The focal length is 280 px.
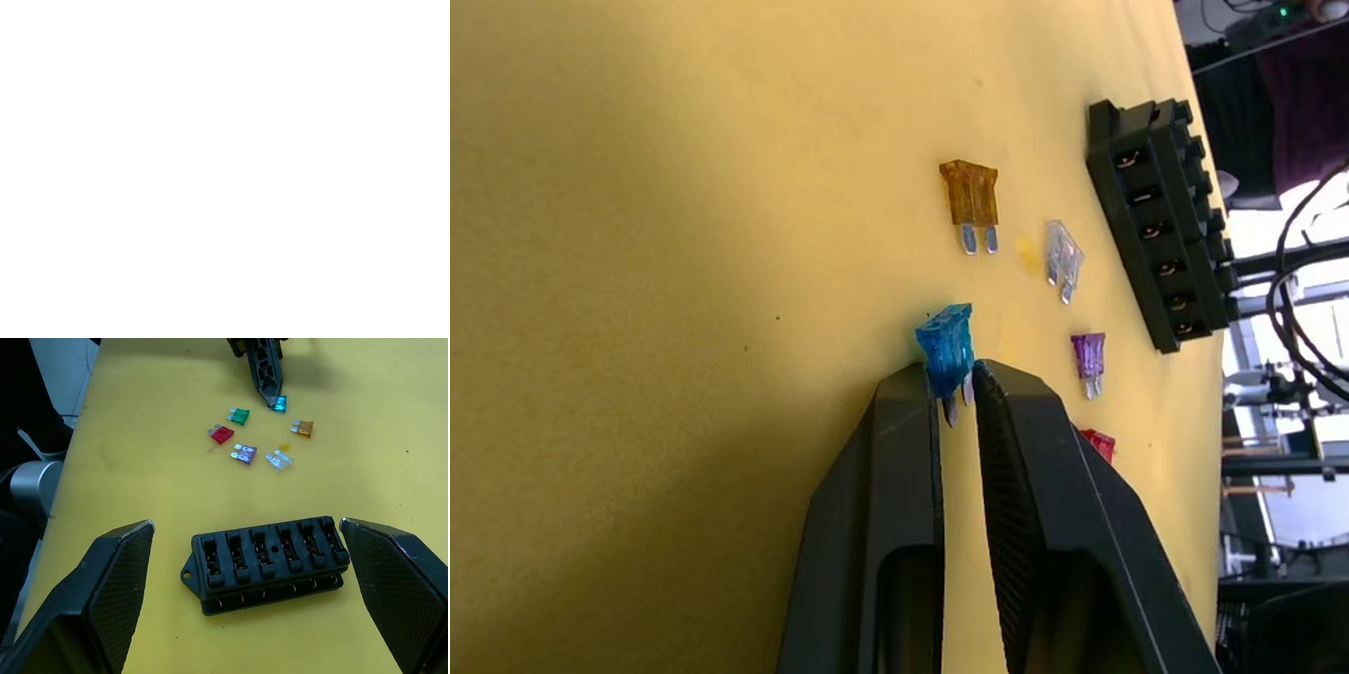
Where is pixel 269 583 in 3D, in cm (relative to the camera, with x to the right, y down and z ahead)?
(2.8, 4.5, 15.9)

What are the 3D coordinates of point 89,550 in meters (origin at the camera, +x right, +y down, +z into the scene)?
(-0.035, 0.012, 0.072)

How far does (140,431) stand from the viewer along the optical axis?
0.794 feet

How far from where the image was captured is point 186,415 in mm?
256

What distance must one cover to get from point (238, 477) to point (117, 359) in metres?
0.193

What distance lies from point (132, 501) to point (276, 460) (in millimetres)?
125

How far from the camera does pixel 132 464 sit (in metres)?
0.223

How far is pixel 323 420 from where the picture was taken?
26.8cm

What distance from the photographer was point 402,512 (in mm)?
222

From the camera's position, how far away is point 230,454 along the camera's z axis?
9.34 inches

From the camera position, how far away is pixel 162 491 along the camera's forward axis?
0.698 ft

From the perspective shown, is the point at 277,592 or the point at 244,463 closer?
the point at 277,592

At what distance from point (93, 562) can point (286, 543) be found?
0.127 m

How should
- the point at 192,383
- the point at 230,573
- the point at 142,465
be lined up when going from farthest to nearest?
the point at 192,383, the point at 142,465, the point at 230,573

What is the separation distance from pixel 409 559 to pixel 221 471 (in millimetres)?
172

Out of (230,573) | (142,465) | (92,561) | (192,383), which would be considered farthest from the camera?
(192,383)

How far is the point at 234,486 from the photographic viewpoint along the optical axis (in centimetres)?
22.2

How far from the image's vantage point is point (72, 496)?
203 mm

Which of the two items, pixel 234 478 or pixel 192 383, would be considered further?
pixel 192 383

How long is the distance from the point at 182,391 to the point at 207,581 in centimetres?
19.8

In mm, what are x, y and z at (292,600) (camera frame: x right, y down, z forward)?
(47, 63, 180)

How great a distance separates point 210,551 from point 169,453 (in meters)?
0.105
